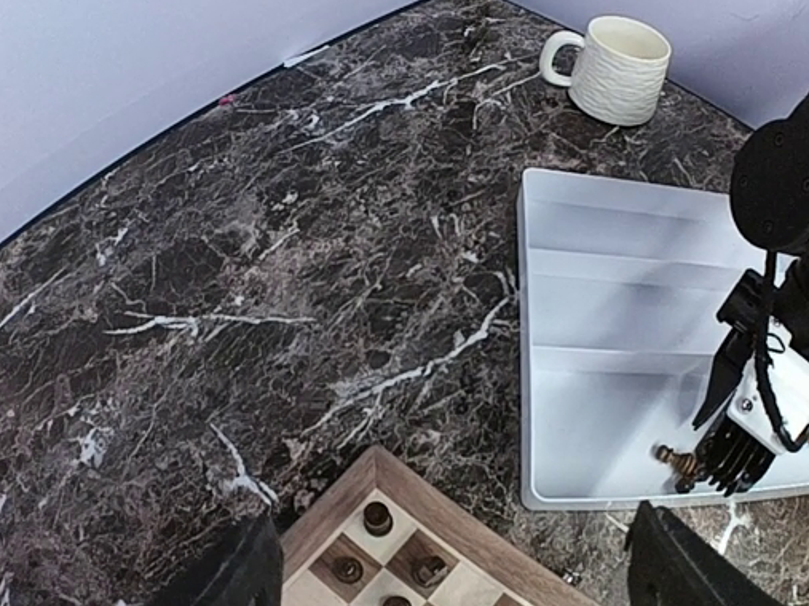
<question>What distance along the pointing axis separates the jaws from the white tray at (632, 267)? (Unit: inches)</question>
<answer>12.6 inches.</answer>
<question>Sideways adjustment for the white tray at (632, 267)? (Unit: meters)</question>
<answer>0.148 meters right.</answer>
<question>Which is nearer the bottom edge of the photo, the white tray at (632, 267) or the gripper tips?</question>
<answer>The gripper tips.</answer>
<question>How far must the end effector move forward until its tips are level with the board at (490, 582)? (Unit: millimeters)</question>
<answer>106 millimeters.</answer>
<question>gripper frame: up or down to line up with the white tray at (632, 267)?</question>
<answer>Down.</answer>
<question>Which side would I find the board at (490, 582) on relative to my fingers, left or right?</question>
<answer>Right.</answer>
